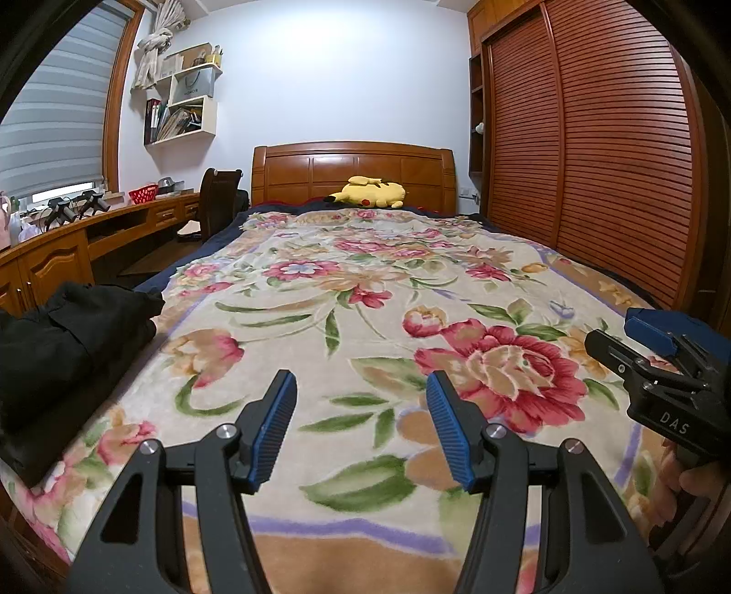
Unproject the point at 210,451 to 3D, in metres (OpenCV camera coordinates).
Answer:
(-0.043, 0.041, 0.062)

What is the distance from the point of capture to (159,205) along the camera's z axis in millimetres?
1254

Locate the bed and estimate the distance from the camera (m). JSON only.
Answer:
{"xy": [366, 283], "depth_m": 0.666}

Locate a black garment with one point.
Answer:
[69, 338]

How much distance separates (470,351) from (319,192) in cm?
169.0

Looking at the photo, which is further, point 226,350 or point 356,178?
point 356,178

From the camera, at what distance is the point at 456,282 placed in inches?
26.96

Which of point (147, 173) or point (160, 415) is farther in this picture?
point (147, 173)

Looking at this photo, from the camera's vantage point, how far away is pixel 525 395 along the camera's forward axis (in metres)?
0.304

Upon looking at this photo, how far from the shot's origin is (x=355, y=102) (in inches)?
65.98

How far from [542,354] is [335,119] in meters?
2.015

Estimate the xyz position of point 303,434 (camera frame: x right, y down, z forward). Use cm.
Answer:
(-6.3, 13.6, 26.6)

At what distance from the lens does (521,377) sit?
343 millimetres

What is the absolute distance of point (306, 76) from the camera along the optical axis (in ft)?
5.072

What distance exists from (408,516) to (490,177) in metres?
1.875

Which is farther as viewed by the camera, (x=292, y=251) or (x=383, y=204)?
(x=383, y=204)

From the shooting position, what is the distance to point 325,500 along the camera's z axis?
0.192 metres

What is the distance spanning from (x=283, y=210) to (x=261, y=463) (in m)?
1.758

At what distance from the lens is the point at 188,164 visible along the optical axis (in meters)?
1.704
